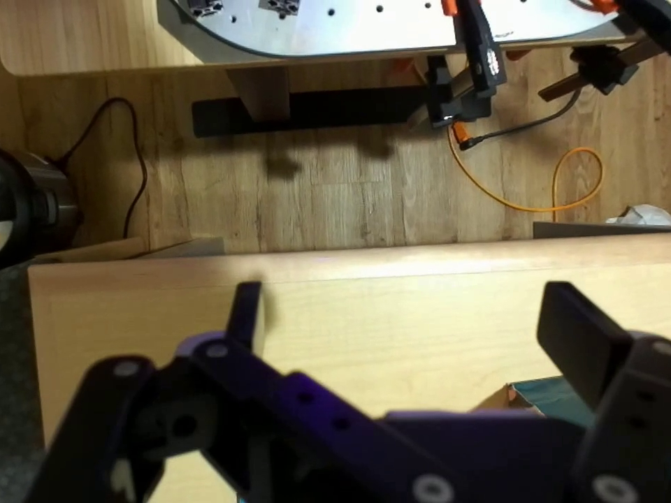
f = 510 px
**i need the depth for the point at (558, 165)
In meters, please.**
1.304 m.

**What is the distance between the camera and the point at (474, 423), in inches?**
3.8 in.

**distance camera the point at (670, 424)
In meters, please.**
0.089 m.

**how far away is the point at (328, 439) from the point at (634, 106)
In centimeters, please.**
148.1 cm.

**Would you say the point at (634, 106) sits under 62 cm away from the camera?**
Nope.

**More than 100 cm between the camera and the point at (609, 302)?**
Nope.

